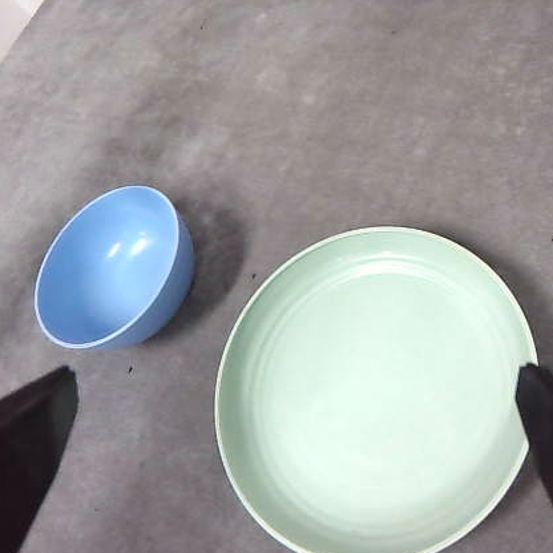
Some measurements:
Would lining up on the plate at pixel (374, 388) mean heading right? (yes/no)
yes

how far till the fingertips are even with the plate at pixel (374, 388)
21.0 cm from the fingertips.

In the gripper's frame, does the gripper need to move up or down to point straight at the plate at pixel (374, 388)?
Move the gripper down.

